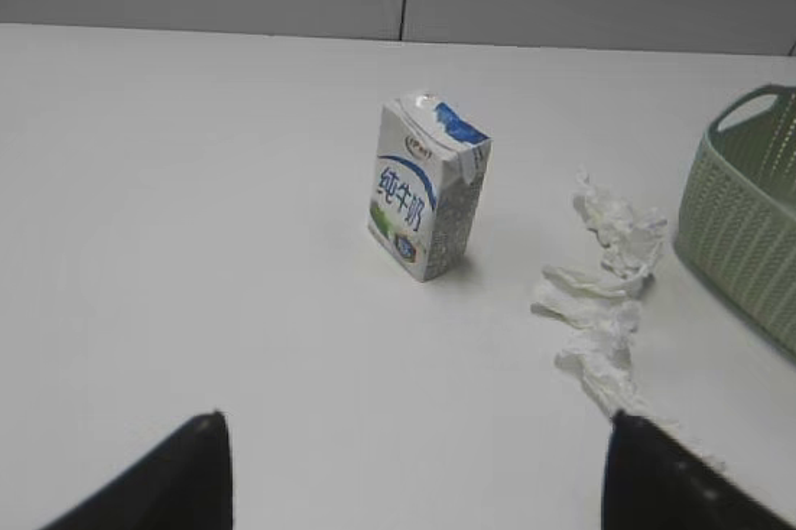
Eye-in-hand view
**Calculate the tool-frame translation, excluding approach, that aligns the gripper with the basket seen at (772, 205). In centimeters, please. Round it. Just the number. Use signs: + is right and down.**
21, 4

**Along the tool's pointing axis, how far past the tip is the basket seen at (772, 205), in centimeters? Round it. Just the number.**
31

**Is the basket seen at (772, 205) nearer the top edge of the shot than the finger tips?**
yes

